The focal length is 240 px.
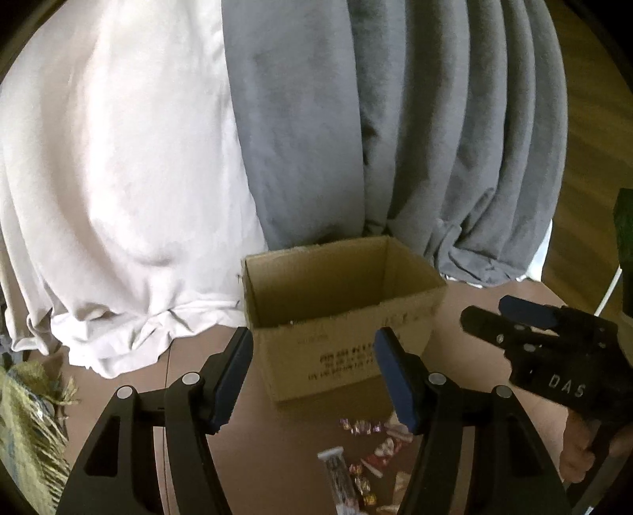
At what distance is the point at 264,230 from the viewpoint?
388mm

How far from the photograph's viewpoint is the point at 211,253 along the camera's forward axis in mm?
302

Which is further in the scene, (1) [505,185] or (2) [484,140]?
(1) [505,185]

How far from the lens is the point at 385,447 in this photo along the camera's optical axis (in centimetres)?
22.0

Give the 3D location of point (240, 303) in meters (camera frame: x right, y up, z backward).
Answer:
(-0.136, -0.064, -0.436)

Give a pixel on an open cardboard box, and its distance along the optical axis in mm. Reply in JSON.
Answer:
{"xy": [356, 349], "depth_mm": 256}

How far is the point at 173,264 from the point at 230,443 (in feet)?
0.870

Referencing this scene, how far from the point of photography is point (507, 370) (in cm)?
29.0

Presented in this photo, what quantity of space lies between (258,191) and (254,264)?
112 millimetres

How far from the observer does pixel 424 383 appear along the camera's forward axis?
7.1cm

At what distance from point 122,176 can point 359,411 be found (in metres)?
0.422

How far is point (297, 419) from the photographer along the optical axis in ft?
0.898

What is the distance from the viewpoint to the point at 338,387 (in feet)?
1.011

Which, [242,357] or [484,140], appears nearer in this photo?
[242,357]

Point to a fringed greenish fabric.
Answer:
(28, 416)

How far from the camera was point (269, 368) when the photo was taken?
9.23 inches

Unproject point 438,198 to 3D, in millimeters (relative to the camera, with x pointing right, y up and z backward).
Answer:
(184, 104, -316)

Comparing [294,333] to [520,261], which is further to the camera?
[520,261]

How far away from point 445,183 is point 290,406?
38.2 cm
